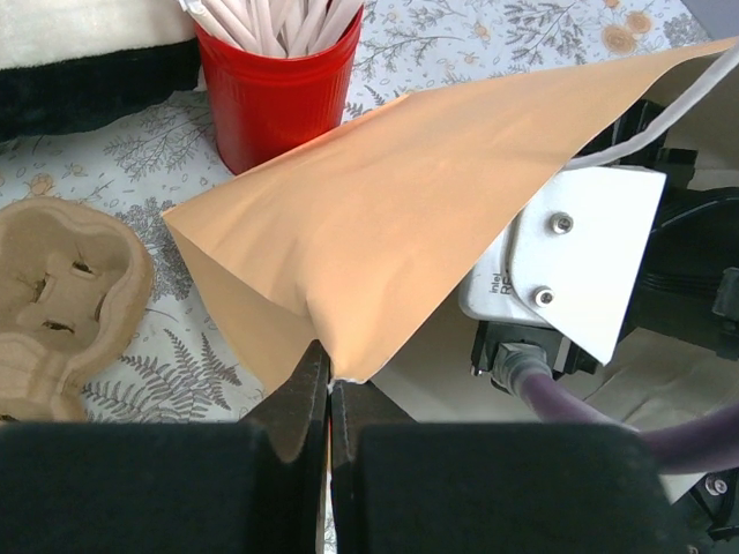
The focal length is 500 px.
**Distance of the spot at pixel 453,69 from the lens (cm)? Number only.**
49.6

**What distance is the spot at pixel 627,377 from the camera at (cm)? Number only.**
25.8

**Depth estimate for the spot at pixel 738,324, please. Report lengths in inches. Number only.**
6.7

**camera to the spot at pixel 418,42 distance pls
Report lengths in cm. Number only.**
50.0

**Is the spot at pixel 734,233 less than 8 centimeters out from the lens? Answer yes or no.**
no

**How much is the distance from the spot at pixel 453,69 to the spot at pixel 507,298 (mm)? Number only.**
420

